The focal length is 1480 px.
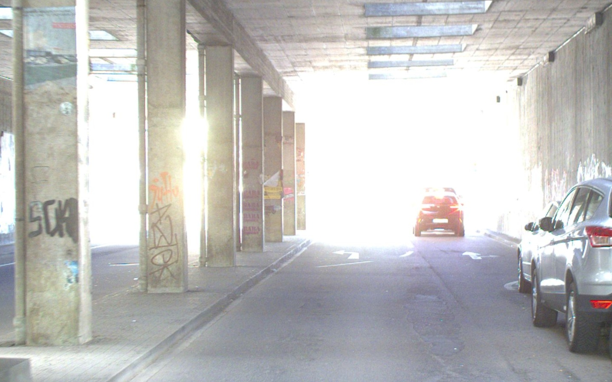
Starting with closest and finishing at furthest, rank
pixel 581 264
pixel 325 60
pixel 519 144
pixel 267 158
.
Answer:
1. pixel 581 264
2. pixel 267 158
3. pixel 325 60
4. pixel 519 144

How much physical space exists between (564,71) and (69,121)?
26.0m

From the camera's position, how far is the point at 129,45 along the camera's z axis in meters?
33.8

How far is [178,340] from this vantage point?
46.5 feet

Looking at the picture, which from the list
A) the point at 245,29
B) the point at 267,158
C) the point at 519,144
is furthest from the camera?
the point at 519,144

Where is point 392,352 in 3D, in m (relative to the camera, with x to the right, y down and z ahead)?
(0.82, 1.52, 13.93)

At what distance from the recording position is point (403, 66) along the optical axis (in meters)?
39.9

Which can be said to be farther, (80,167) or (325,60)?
(325,60)

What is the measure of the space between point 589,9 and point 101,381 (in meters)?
19.0

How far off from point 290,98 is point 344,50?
288 inches

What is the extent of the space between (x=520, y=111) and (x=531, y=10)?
2308 cm

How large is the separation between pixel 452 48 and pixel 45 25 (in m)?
23.6

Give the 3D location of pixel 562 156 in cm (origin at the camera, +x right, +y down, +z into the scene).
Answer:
(659, -88, 3777)

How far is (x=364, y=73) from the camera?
41.4 metres

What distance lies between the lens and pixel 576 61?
35.2 metres

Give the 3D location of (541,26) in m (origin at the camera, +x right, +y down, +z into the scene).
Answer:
(4.88, -3.41, 30.60)

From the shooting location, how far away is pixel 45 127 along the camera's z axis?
1327cm

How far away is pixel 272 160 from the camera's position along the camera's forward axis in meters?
34.6

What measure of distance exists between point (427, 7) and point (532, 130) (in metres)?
18.2

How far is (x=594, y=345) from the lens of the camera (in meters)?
13.6

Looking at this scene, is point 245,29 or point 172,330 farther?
point 245,29

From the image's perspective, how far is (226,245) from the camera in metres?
27.5

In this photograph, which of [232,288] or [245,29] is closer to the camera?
[232,288]
